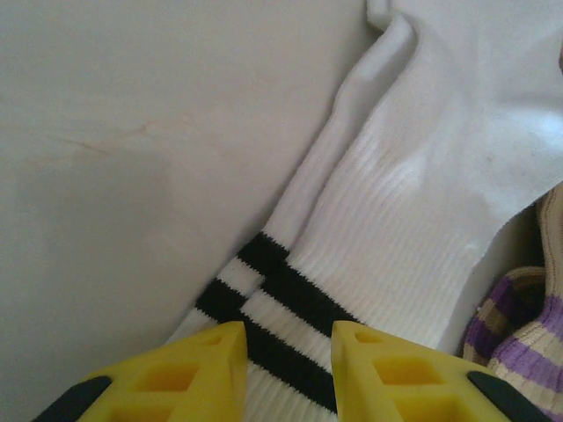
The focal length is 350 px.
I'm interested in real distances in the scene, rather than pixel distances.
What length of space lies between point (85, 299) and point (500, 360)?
142 millimetres

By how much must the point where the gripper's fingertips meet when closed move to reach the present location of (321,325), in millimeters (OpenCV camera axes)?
(10, -1, 9)

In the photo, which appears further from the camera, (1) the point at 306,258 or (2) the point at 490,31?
(2) the point at 490,31

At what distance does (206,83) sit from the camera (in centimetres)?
9.0

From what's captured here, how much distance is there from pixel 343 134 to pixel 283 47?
0.102 ft

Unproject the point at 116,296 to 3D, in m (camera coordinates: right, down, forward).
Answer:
(-0.040, 0.021, 0.084)

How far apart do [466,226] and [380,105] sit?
60 mm

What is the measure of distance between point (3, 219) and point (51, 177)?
13 mm

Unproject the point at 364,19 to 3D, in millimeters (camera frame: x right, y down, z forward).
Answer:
(27, -62, 111)

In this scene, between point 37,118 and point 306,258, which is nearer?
point 37,118

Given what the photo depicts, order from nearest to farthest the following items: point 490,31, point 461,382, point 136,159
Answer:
point 461,382 < point 136,159 < point 490,31

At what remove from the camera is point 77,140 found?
78 millimetres

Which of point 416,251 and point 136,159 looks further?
point 416,251

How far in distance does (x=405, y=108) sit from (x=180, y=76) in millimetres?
69

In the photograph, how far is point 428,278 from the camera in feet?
0.399

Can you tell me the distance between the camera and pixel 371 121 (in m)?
0.106

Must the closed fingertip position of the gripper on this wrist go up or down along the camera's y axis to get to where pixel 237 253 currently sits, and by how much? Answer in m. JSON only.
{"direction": "up", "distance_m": 0.023}

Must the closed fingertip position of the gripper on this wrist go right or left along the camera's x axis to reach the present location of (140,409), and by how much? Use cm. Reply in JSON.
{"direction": "left", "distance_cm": 2.6}

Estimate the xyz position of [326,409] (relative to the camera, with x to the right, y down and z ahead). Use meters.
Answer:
(0.014, 0.060, 0.104)

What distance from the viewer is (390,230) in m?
0.111

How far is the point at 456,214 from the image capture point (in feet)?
0.417

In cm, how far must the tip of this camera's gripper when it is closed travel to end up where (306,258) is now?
2.3

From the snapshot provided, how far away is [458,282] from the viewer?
130 millimetres

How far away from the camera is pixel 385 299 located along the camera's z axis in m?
0.113

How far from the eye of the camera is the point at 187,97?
0.290 feet

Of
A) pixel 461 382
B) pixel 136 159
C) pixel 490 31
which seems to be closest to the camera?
pixel 461 382

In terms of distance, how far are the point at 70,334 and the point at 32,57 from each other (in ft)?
0.205
